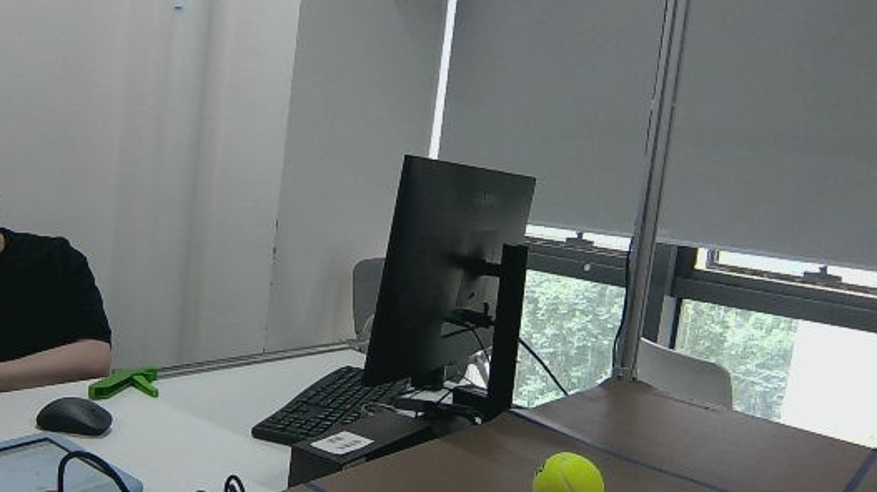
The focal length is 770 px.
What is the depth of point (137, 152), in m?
2.693
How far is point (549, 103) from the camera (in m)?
2.730
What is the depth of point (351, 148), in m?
2.637
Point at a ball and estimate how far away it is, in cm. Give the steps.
Pixel: (566, 484)
Opposite edges: (533, 488), (603, 488)
Size in pixels = 603 - 533 = 70 px
Real size ~ 6.6 cm
Distance from the camera = focal length * real size / size in pixels = 770 * 6.6 / 70 = 72.6 cm
